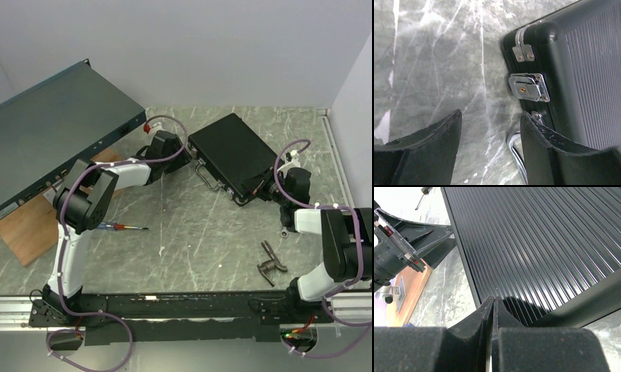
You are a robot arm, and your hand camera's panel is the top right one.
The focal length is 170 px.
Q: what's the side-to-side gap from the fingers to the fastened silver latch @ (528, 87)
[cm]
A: Right 3.5 cm
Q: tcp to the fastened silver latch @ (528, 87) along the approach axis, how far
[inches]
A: Approx. 0.8 in
